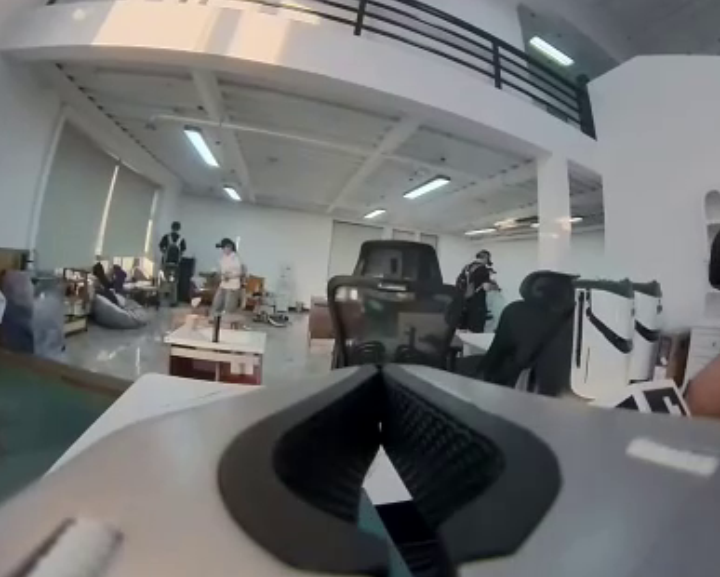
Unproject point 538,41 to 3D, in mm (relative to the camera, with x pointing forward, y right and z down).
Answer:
(2791, 2798, -3754)

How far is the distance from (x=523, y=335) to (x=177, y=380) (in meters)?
1.343

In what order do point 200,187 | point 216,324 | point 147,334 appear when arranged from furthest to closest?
point 200,187 → point 147,334 → point 216,324

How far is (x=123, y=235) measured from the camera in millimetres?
4359

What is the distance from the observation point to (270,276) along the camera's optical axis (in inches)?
219.16

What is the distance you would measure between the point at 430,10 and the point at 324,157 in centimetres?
240.5

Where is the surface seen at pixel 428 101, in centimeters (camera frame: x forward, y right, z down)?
(188.5, 54.6, -149.5)

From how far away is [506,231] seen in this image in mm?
4800

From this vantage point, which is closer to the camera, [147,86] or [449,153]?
[147,86]

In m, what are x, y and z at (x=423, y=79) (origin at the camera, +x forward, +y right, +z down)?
(1.836, 0.502, -1.691)

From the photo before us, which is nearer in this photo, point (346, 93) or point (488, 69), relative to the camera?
point (346, 93)

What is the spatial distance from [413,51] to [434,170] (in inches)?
74.43

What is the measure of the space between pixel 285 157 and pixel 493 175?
10.744 ft

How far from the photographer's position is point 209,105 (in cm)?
222.9

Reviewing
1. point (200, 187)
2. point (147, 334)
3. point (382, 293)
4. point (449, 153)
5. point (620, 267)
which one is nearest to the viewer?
point (382, 293)

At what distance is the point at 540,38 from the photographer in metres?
2.788

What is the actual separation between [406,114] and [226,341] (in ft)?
7.968

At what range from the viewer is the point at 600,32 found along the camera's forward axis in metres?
2.410

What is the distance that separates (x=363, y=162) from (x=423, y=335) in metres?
3.362

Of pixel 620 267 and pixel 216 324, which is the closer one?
pixel 216 324

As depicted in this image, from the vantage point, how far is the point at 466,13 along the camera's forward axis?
217.2 centimetres

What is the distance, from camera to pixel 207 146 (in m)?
2.946

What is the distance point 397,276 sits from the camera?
98.7 centimetres
